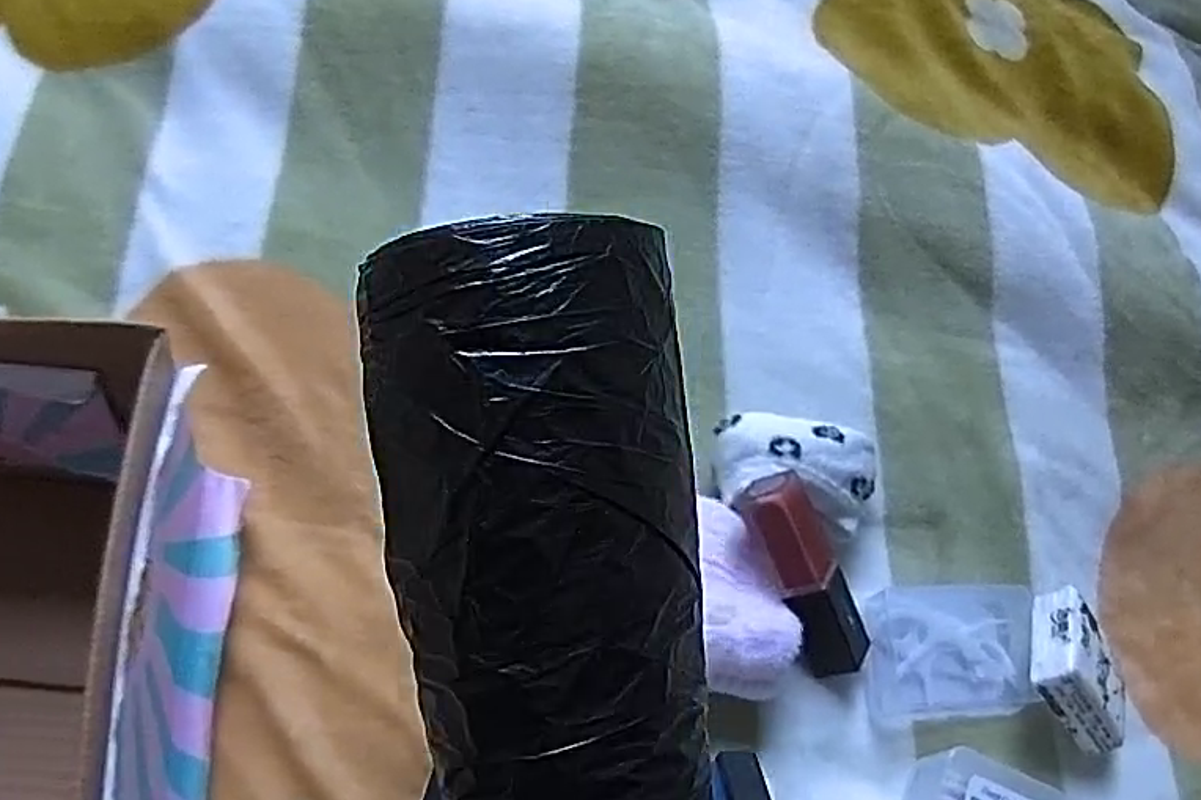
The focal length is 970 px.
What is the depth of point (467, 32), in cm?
44.8
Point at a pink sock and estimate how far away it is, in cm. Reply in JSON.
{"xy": [750, 618], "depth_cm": 36.3}
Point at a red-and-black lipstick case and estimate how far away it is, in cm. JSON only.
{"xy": [805, 563], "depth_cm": 37.4}
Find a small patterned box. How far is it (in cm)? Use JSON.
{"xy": [1072, 665], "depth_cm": 36.9}
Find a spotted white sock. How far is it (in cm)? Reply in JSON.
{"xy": [797, 461], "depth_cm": 39.1}
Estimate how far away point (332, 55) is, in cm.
43.8
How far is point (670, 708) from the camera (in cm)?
9.3
